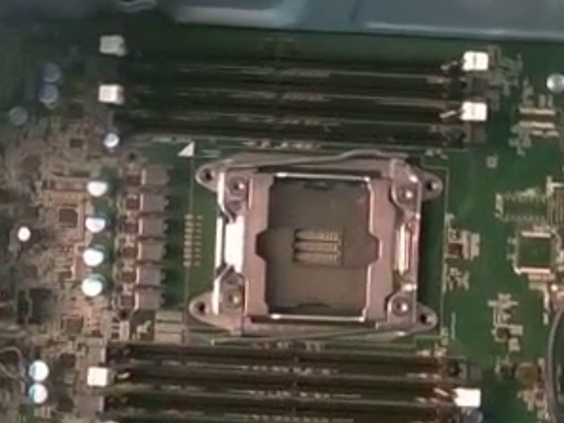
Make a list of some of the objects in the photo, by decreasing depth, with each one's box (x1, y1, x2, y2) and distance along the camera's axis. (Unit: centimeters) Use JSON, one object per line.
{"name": "black RAM slot", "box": [118, 112, 473, 150], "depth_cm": 31.7}
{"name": "black RAM slot", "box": [120, 93, 463, 135], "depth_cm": 31.6}
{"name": "black RAM slot", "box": [116, 364, 452, 398], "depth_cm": 31.3}
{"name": "black RAM slot", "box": [106, 343, 475, 381], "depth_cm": 30.9}

